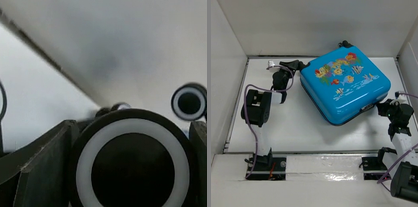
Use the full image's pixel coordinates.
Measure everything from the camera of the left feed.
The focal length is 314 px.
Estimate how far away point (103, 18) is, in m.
0.425
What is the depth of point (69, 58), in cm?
48.3
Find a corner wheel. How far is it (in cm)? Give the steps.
Location: (133, 173)
Edges: (68, 178), (194, 174)
Span in the image = √((194 − 68)² + (178 − 174)²) = 126 px
True span ≈ 4.8 cm
Depth = focal length × true span ÷ span in the image = 314 × 4.8 ÷ 126 = 12.0 cm
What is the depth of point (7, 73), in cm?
35.5
